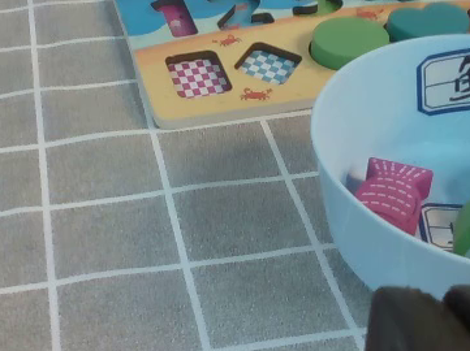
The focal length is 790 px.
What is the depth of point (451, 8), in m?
0.372
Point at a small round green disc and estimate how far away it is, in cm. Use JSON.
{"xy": [343, 39], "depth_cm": 35.7}
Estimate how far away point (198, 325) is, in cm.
25.9
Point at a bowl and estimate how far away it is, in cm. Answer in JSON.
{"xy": [435, 103], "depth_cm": 30.4}
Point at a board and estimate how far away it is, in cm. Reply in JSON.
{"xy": [220, 0], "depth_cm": 40.6}
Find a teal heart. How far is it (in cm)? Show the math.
Pixel: (440, 18)
Edge pixels: (386, 25), (468, 15)
Size in pixels = sqrt((468 - 386)^2 + (25 - 15)^2) = 83 px
Actual size: about 3.7 cm
Distance from the camera = focal length * actual size / size in pixels = 790 * 3.7 / 83 = 35.2 cm
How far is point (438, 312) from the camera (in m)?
0.102
